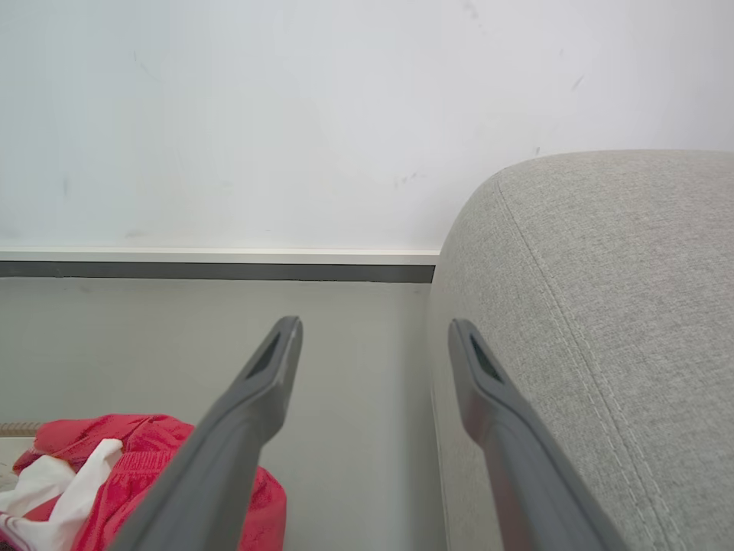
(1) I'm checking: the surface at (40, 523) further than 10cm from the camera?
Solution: yes
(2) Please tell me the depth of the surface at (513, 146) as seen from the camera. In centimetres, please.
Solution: around 55.4cm
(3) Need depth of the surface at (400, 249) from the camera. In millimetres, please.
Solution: around 675mm
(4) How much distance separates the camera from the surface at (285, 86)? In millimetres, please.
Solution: around 526mm
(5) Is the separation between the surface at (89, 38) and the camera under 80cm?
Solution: yes
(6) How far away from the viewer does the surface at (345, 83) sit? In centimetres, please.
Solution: around 52.0cm
